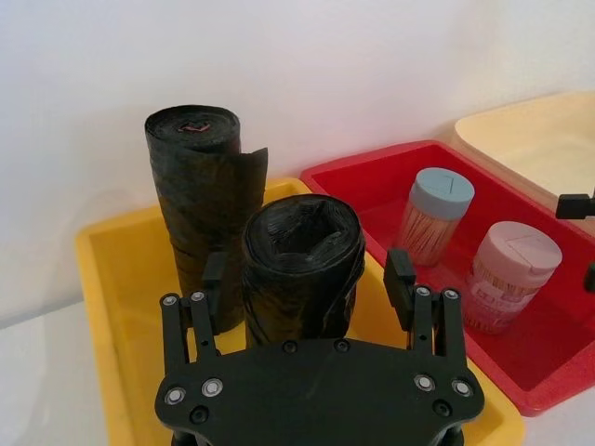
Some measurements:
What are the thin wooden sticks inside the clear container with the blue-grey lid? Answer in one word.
Toothpicks

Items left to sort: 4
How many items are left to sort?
4 items

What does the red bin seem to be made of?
Plastic

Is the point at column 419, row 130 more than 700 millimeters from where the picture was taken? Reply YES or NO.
NO

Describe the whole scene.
A black gripper reaches over a yellow bin that holds two black rolls. Next to it is a red bin with two small containers, one with a blue-grey lid and one with a pink lid. A cream-colored bin is partly in view at the right, and a pale wall is behind everything.

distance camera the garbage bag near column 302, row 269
117 millimeters

